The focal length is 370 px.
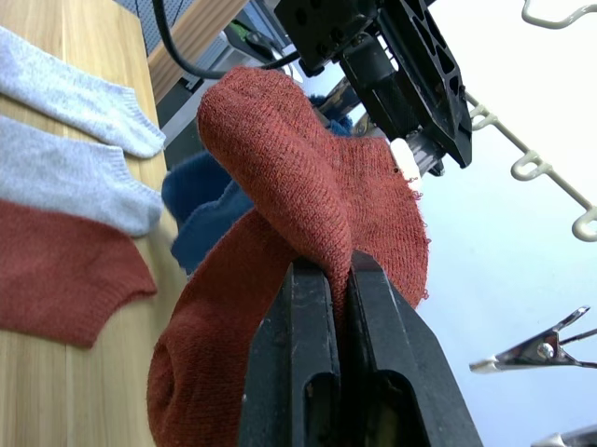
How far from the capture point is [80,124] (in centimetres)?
32.1

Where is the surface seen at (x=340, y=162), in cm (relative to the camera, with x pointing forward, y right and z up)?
(12.5, 1.5, 2.0)

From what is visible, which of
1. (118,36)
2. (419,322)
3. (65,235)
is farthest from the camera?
(118,36)

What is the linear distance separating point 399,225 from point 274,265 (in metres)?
0.049

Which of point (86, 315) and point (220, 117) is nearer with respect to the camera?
point (220, 117)

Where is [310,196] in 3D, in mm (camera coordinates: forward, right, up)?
(87, 3, 6)

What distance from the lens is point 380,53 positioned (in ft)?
0.507

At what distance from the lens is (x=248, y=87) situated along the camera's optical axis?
102mm

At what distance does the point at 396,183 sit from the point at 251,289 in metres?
0.066

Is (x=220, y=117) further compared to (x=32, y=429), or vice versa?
(x=32, y=429)

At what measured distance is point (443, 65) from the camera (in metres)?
0.156

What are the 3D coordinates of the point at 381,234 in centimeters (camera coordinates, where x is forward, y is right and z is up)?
(12.1, 2.8, -0.5)

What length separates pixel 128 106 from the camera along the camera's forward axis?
383mm

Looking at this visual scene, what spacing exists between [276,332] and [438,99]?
13.0cm

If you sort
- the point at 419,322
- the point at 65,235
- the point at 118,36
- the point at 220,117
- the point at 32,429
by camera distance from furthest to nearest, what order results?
the point at 118,36 > the point at 65,235 > the point at 32,429 > the point at 220,117 > the point at 419,322

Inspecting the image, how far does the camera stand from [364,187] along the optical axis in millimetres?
127

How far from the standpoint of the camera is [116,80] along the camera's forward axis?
404 mm

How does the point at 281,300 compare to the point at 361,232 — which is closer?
the point at 281,300

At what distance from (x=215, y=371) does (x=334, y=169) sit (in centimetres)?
7.1

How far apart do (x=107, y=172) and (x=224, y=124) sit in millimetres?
264

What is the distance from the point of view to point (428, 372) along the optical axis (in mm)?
60

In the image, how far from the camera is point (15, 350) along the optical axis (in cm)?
19.3

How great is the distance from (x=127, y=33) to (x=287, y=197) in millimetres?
509
